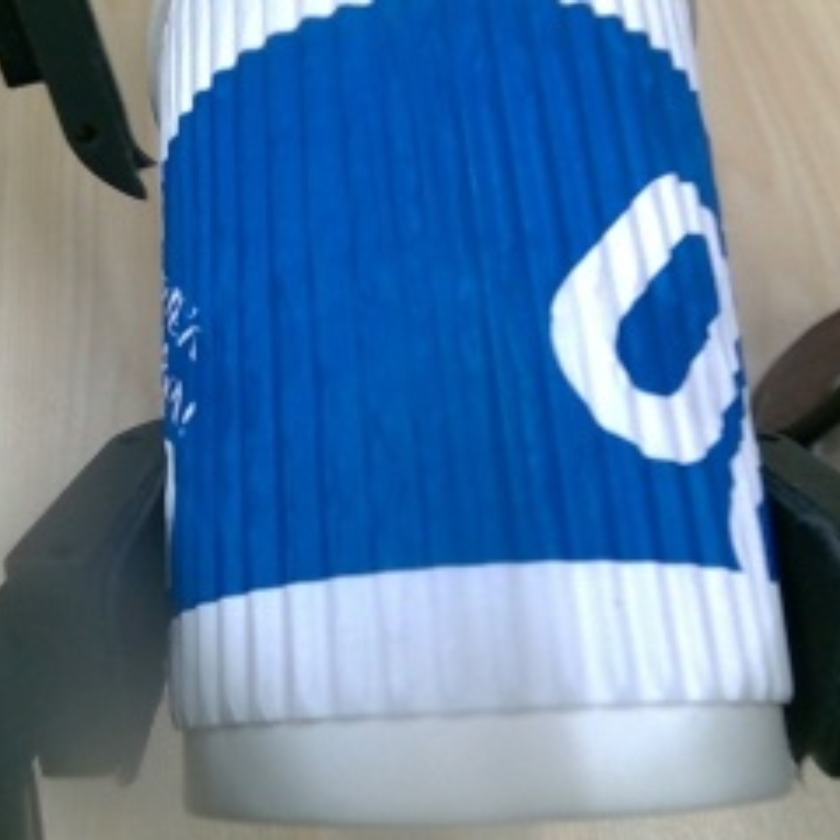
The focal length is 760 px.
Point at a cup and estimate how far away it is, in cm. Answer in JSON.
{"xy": [477, 635], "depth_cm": 5.8}
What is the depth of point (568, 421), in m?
0.062
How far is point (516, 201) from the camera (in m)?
0.065
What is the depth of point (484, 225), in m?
0.064
